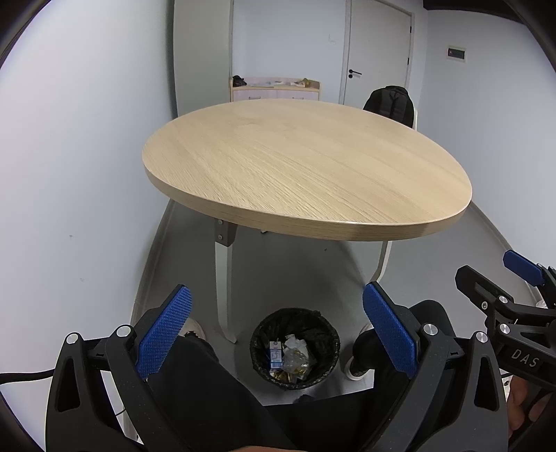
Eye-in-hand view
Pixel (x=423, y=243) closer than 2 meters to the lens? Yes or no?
Yes.
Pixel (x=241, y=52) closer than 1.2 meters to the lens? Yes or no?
No.
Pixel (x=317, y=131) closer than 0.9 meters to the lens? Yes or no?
Yes.
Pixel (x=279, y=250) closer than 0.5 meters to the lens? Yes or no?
No.
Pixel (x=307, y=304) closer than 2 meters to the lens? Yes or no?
Yes.
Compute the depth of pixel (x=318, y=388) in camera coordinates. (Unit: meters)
Somewhere near 0.633 meters.
